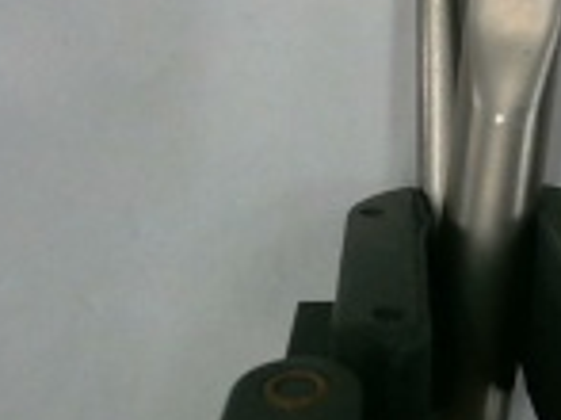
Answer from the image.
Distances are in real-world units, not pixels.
The segment joining the point at (196, 211) and the point at (391, 276) has a length of 43 millimetres.
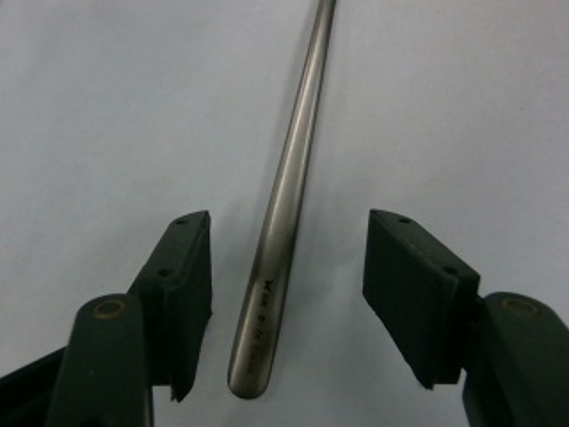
The segment joining the point at (75, 173) and the point at (315, 145) has a length of 75 millimetres.
